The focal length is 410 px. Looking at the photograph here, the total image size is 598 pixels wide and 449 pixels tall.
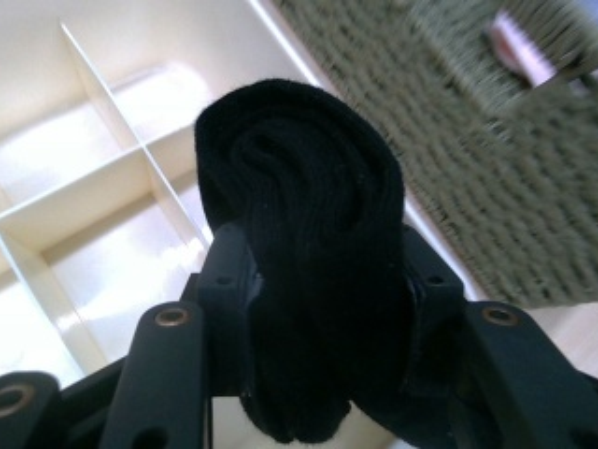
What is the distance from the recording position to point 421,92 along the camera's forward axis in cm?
19.5

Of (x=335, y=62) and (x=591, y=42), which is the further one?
(x=335, y=62)

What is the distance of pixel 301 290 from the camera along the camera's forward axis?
77 millimetres

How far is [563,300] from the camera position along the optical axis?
0.192m

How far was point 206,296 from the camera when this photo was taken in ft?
0.238

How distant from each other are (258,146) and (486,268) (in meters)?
0.175

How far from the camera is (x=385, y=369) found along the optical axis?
0.079 m

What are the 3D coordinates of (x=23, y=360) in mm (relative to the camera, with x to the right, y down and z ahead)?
(-114, 56, 159)

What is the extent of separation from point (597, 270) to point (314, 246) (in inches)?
6.09

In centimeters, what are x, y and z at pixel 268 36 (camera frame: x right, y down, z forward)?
(-1.2, -7.0, 15.1)

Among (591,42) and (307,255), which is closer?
(307,255)

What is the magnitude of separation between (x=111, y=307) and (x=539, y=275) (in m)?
0.197

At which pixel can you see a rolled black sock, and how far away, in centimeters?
[299, 244], 7.5 centimeters

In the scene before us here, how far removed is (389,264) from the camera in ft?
0.246

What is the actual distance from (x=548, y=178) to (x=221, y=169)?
0.142m

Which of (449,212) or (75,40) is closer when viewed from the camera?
(75,40)

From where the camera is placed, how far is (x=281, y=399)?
0.264 feet

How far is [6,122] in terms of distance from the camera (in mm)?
176
